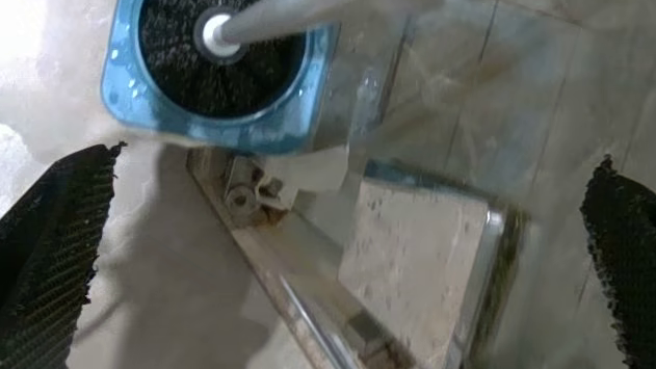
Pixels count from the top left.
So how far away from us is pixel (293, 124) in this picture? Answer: approximately 32.7 cm
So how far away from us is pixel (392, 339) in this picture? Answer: approximately 24.9 cm
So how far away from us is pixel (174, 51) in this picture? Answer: approximately 30.4 cm
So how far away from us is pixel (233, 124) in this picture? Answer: approximately 32.0 cm
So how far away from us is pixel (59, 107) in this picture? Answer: approximately 45.9 cm
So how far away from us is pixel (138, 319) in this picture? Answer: approximately 50.1 cm
